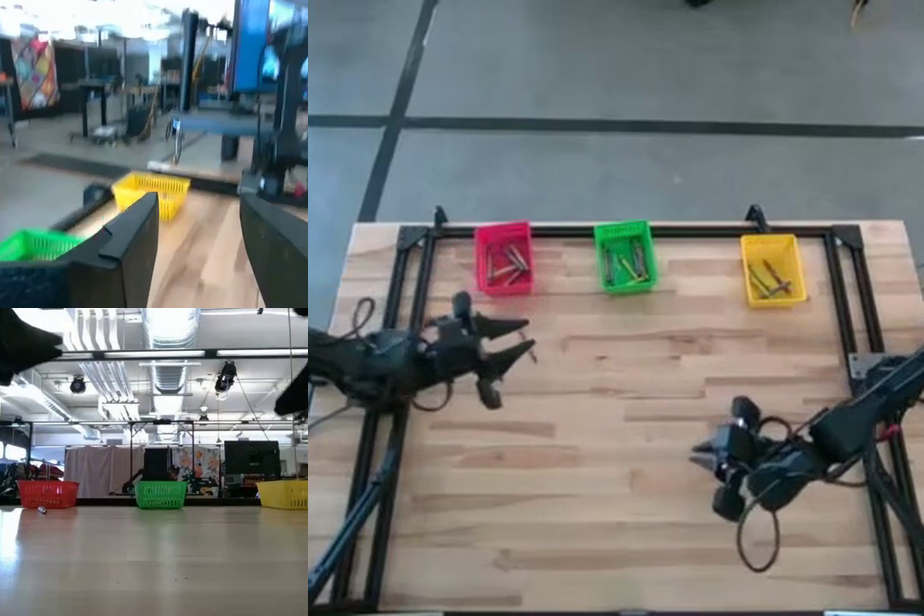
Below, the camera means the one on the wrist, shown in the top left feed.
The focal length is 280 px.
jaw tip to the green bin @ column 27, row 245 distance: 16.6 in.
